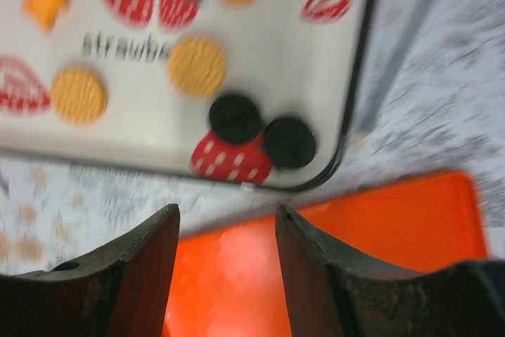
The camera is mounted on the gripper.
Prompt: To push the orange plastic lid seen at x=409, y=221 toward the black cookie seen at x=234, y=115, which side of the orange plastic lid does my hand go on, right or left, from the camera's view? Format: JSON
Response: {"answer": "right"}

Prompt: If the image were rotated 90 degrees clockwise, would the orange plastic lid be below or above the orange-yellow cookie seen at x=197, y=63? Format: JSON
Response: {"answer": "below"}

